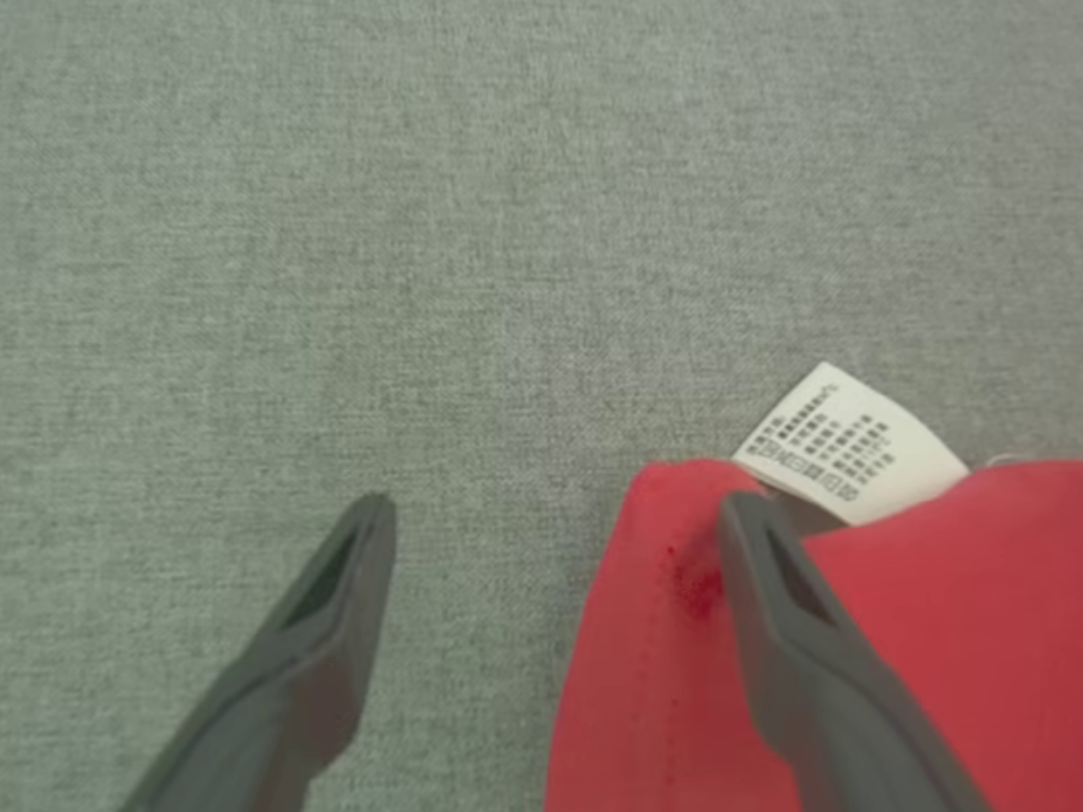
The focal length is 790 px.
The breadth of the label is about 0.03 meters.
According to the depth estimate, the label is 0.14 meters from the camera.
